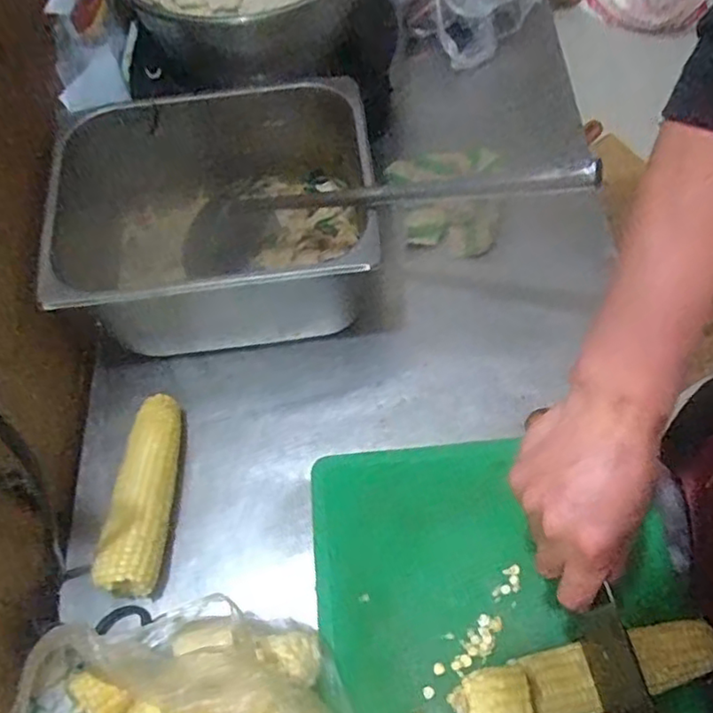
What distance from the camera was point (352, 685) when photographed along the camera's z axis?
1.693 ft

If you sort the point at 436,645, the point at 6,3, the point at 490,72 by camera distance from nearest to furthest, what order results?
the point at 436,645 → the point at 6,3 → the point at 490,72

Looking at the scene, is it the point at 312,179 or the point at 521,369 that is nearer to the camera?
the point at 521,369

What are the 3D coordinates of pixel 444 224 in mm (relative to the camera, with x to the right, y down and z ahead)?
(106, -152, 785)

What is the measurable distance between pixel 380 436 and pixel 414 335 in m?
0.128

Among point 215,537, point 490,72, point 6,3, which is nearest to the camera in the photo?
point 215,537

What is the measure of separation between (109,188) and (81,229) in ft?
0.198

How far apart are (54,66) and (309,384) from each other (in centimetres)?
48.2

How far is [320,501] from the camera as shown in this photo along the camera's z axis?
60.5 cm

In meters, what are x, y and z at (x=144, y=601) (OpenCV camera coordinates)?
(-0.203, 0.236, 0.591)

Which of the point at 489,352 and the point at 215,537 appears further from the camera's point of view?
the point at 489,352

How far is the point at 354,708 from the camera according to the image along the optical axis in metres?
0.500

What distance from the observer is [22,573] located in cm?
58.3

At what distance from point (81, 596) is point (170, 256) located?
1.368 feet

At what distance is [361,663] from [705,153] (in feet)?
1.486

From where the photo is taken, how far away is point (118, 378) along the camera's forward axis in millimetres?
723

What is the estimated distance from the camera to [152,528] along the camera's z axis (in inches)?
23.15

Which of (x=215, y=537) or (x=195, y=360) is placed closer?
(x=215, y=537)

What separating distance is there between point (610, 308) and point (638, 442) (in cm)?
8.3

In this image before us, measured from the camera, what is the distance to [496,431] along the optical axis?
2.152ft

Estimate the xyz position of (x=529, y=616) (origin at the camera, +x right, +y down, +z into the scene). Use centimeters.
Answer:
(15.1, 22.7, 52.4)

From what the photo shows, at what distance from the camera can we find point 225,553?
24.31 inches

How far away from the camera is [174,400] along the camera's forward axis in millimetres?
687
